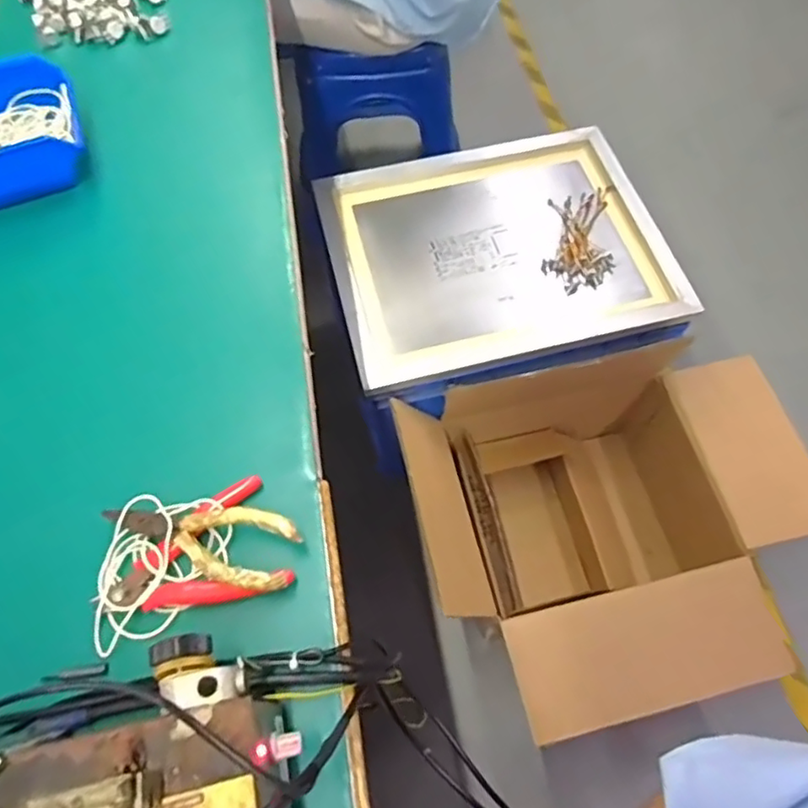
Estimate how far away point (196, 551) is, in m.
0.39
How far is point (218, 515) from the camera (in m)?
0.39
